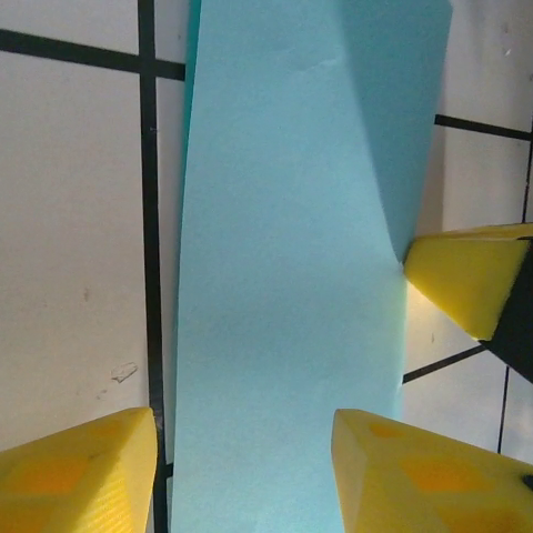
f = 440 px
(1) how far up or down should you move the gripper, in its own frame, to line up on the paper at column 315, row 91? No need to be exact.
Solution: Up: 0.06 meters
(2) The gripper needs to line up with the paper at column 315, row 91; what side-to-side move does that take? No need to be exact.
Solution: Right: 0.02 meters
